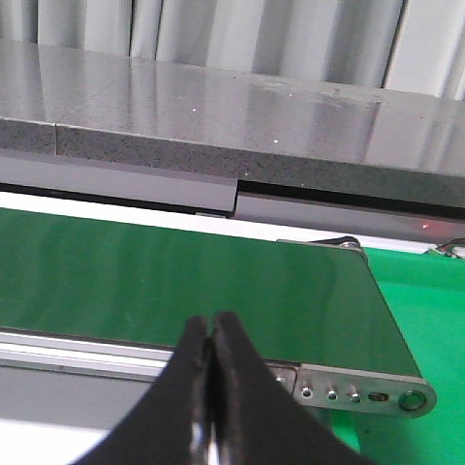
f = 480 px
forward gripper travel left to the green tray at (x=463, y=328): 29.2 cm
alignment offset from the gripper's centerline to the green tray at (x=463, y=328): right 23.5 cm, then down 18.3 cm
